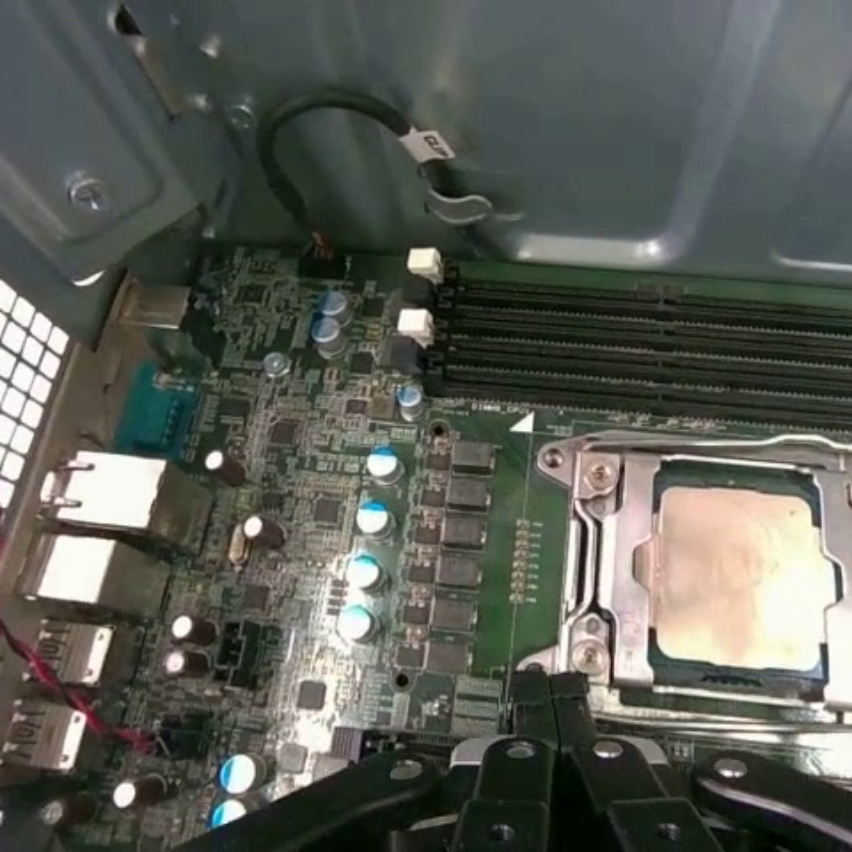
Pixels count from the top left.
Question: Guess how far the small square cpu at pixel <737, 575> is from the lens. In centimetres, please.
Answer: 17.1 centimetres

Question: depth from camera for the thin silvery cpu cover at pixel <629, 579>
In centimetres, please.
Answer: 17.3 centimetres

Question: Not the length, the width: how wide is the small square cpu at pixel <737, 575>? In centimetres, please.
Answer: 4.9 centimetres

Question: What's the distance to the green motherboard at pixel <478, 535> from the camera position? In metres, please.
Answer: 0.181 metres

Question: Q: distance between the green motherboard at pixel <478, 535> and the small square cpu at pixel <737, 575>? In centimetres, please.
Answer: 6.5 centimetres

